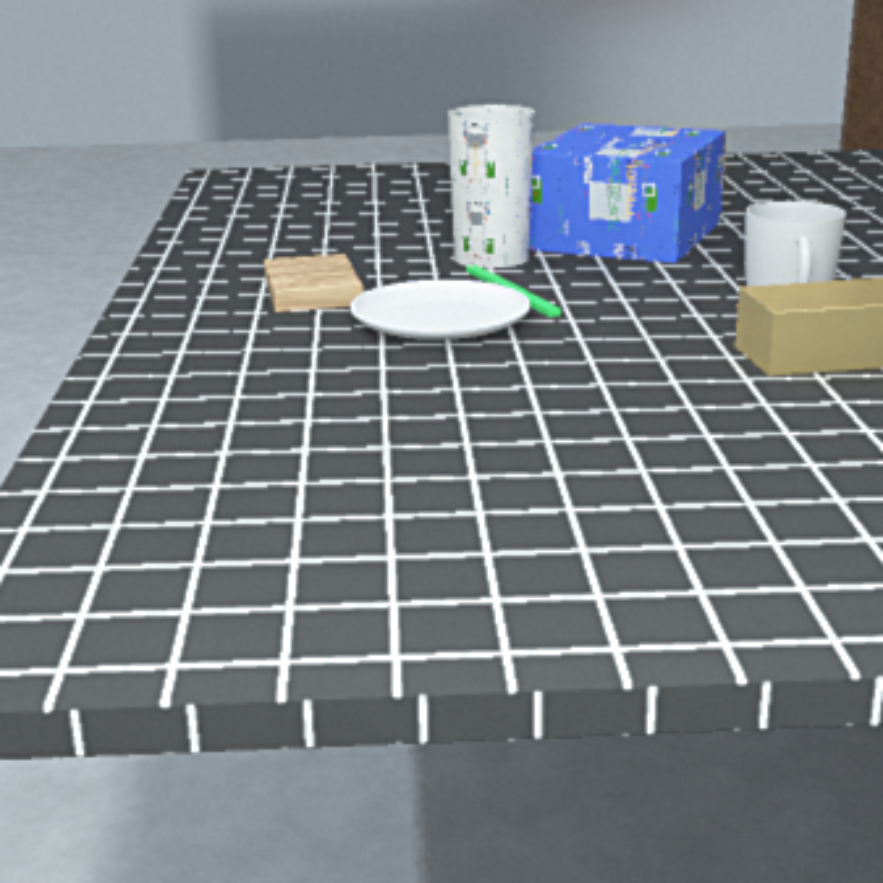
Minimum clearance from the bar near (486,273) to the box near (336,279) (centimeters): 11
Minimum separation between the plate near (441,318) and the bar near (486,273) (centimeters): 2
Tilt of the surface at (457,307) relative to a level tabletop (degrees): 2
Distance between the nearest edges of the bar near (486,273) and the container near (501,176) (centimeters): 1
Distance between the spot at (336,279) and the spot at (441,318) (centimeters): 12
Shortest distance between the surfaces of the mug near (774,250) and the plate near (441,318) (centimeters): 20
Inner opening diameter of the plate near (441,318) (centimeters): 15
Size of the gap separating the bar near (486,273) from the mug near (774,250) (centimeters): 17
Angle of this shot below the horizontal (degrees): 22
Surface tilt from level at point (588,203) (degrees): 90
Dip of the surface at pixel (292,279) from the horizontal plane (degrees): 1
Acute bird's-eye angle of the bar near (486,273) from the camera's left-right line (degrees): 66
